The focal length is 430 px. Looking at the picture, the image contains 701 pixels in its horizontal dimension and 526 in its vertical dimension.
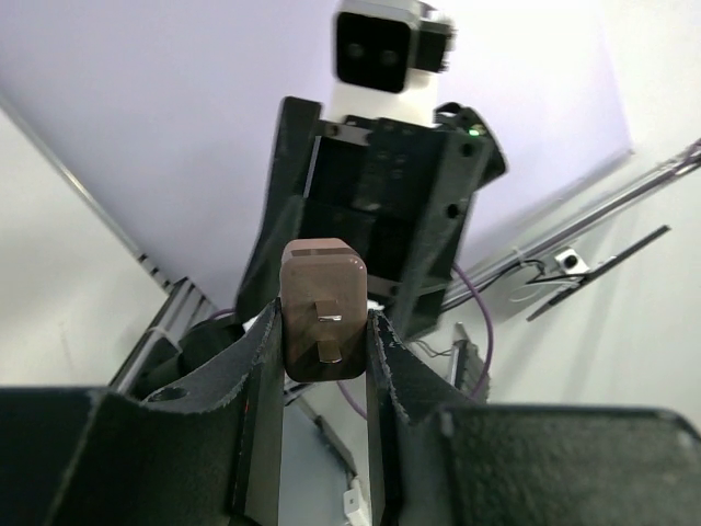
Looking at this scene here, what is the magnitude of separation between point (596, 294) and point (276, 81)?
84.6 cm

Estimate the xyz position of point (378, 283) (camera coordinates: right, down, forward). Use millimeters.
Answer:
(16, 9, 234)

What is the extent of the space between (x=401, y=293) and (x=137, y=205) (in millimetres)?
675

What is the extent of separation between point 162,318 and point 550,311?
83.6 cm

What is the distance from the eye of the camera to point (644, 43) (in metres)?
0.76

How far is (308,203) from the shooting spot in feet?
0.75

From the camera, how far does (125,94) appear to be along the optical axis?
0.66 metres

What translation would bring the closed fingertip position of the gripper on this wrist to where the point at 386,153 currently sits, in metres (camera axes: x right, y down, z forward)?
(0.025, -0.076, 0.073)

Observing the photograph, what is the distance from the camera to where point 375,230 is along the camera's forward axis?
23.0cm

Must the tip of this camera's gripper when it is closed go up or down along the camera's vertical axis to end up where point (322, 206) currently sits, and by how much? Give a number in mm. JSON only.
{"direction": "up", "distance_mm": 50}

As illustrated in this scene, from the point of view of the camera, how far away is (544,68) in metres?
0.74

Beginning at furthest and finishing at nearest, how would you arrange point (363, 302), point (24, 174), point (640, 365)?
point (640, 365), point (24, 174), point (363, 302)

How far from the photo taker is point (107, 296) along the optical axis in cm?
56.9

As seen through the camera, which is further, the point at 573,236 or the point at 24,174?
the point at 573,236

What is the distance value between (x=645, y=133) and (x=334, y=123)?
846 millimetres

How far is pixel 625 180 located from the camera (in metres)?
0.85

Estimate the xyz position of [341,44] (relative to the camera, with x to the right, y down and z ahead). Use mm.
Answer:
(-4, -115, 222)

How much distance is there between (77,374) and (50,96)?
0.45 metres

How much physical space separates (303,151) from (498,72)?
2.147ft

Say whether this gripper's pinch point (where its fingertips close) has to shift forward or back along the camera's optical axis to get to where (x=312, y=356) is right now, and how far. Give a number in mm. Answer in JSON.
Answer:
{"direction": "back", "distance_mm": 51}

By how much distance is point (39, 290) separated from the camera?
1.557 ft

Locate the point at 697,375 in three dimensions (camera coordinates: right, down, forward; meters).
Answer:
(0.916, 0.288, 1.114)

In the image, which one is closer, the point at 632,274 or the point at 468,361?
the point at 468,361

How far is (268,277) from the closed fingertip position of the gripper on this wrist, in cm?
5.4

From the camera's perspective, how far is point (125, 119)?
26.54 inches

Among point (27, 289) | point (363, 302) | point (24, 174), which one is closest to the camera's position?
point (363, 302)

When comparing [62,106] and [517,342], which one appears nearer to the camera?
[62,106]
